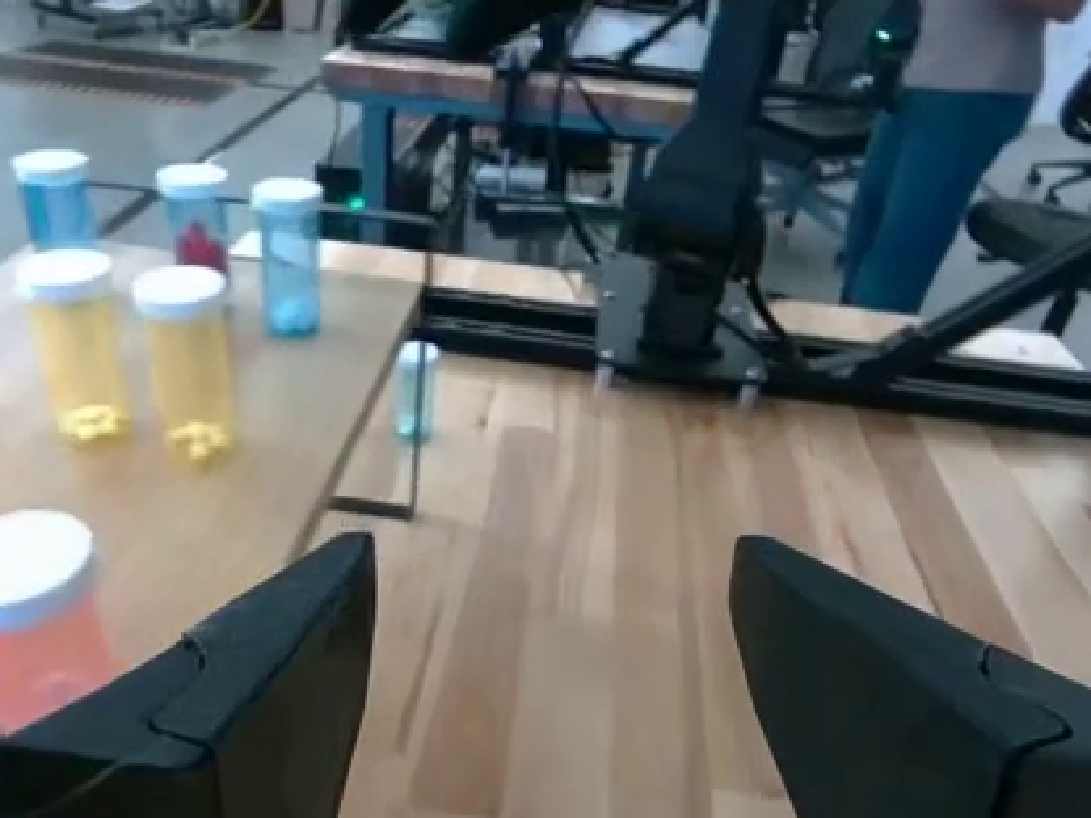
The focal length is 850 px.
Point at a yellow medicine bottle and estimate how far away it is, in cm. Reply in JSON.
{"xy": [64, 279], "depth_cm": 25.7}
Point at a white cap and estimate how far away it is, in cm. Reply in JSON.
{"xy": [11, 575], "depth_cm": 15.5}
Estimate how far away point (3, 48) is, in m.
4.421
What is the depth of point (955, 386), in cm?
64.3
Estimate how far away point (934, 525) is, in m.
0.525
